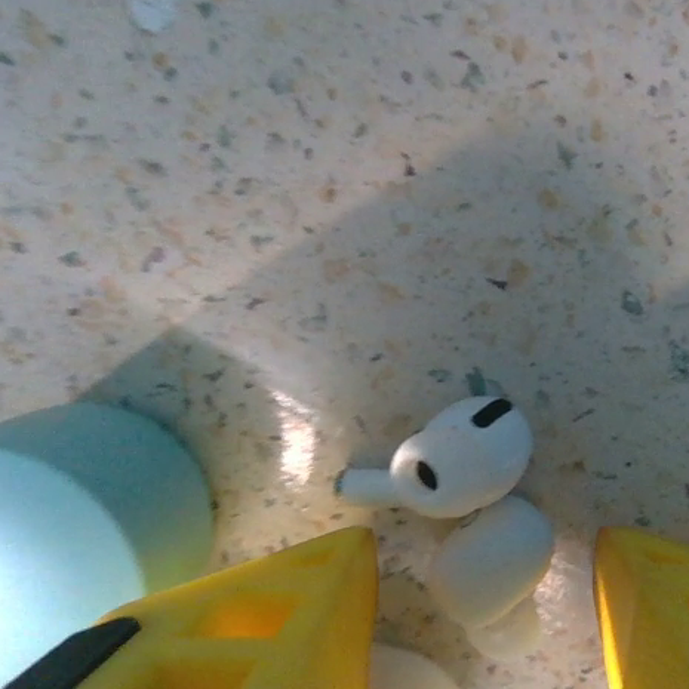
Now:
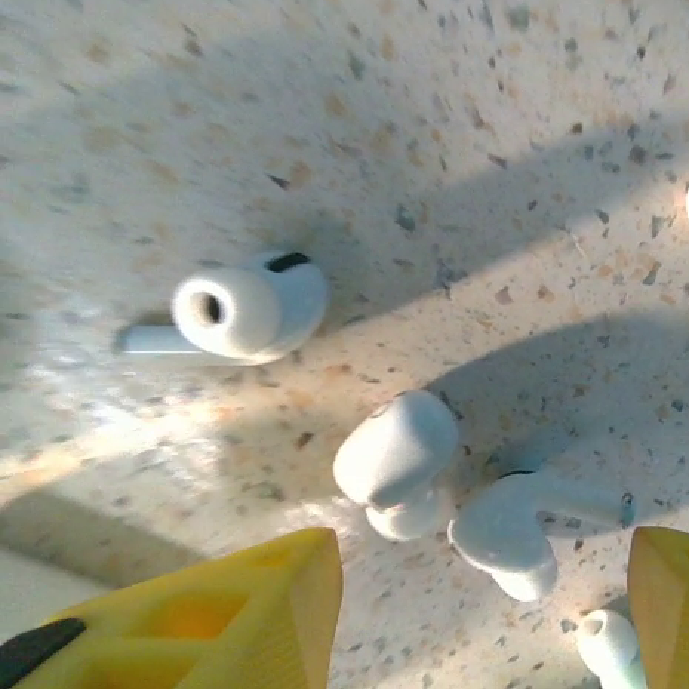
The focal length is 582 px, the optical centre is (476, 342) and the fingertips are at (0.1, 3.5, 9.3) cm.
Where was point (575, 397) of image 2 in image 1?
out of view
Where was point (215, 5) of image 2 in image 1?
[427, 127]
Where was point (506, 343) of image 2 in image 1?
out of view
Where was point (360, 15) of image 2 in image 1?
[567, 104]
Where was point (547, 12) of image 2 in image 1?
out of view
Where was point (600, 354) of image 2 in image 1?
out of view
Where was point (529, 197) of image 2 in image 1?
out of view
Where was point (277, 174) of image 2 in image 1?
[496, 276]
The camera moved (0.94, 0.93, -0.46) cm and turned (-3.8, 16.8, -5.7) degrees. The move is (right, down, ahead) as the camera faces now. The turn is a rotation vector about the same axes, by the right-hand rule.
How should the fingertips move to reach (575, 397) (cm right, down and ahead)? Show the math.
Same point in image 1: out of view, so can't triangulate
Depth ~ 10.9 cm
Right of the camera = (x - centre x) * depth / focal length = (575 - 476) * 10.9 / 582 = 1.9 cm
Down from the camera = (y - centre y) * depth / focal length = (397 - 342) * 10.9 / 582 = 1.0 cm
Offset = (right, down, depth) - fingertips = (1.9, 1.0, 10.9) - (0.1, 3.5, 9.3) = (1.8, -2.5, 1.6) cm
Is that point where the fingertips would close? no
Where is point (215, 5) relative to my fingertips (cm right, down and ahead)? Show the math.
Same point in image 1: (427, 127)
Lens distortion: small
Corrected for the turn = (427, 127) rotated by (3.8, -16.8, 5.7) degrees = (268, 52)
Shift in x = 268 - 215 = 53 px
Pixels from centre = 268 - 476 = -208 px
Depth = (focal length * move right - pixels from centre * move ahead) / shift = (582 * 0.94 - (-208) * (-0.46)) / 53 = (547.08 - 95.68) / 53 = 451.4 / 53 = 8.5 cm
Right of the camera = (x - centre x) * depth / focal length = (215 - 476) * 8.5 / 582 = -3.8 cm
Down from the camera = (y - centre y) * depth / focal length = (5 - 342) * 8.5 / 582 = -4.9 cm
Offset = (right, down, depth) - fingertips = (-3.8, -4.9, 8.5) - (0.1, 3.5, 9.3) = (-3.9, -8.4, -0.8) cm
Is that point where the fingertips would close? no
